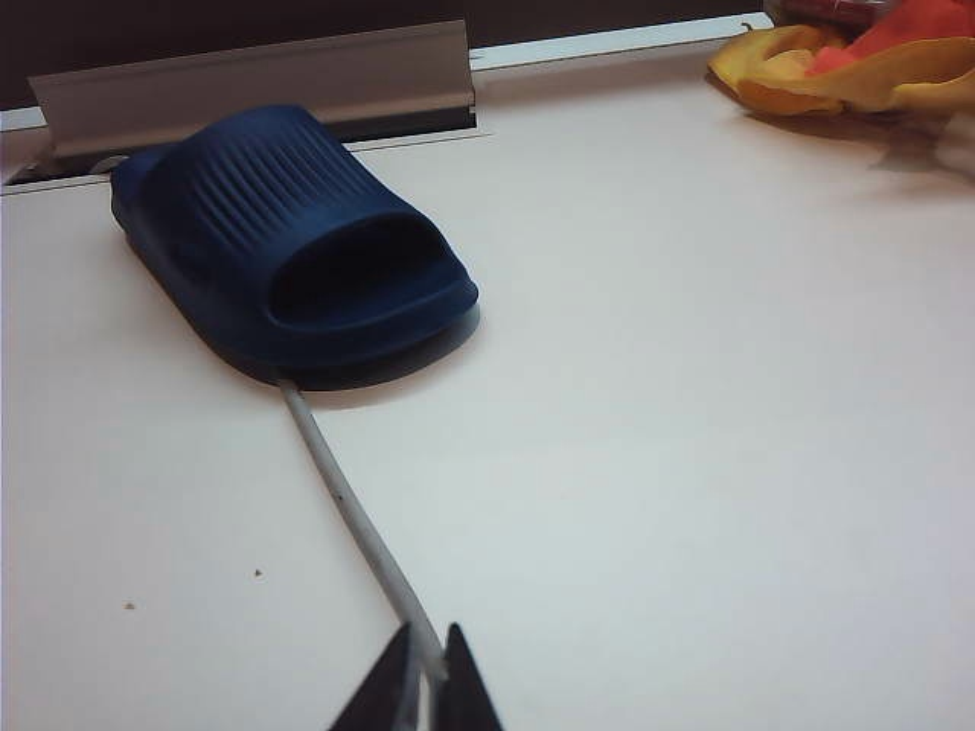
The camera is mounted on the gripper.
Query: Not the length, the width: how wide is the upright slipper? Measure in cm. Digits only.
Result: 15.4
Query: distance from the upright slipper at pixel column 297, row 235 to the low grey rail at pixel column 259, row 75? Measure in cm. Digits only.
Result: 35.0
Query: How far does the low grey rail lie from the point of view of this shot? Measure in cm. Digits only.
Result: 58.4
Query: How far does the camera sit from the upright slipper? Measure in cm. Digits only.
Result: 30.8
